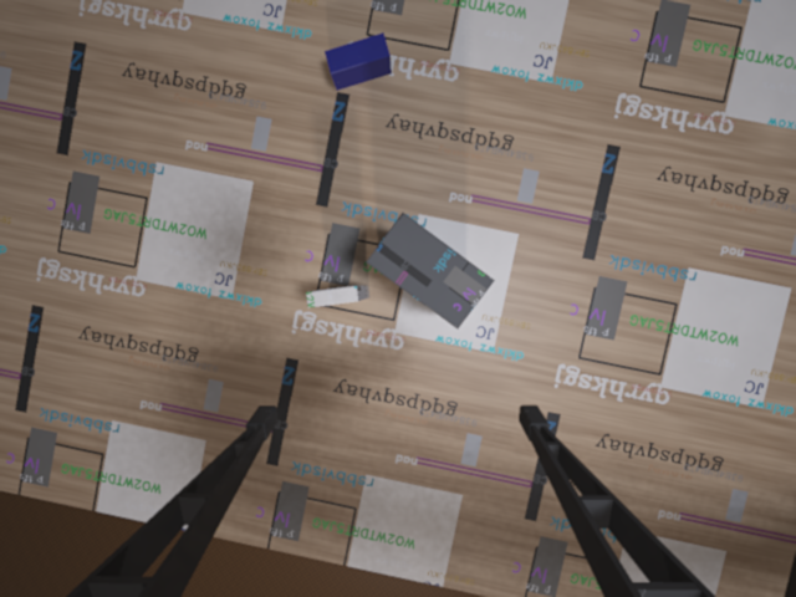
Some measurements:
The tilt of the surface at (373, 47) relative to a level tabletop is 0 degrees.
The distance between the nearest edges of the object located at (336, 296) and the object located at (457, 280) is 0.019 metres.
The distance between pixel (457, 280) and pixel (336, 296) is 0.094 metres.
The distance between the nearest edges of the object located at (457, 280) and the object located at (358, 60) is 0.154 metres.
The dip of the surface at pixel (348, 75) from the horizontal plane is 89 degrees.
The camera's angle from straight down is 3 degrees.
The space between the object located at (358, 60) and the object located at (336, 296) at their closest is 0.193 metres.
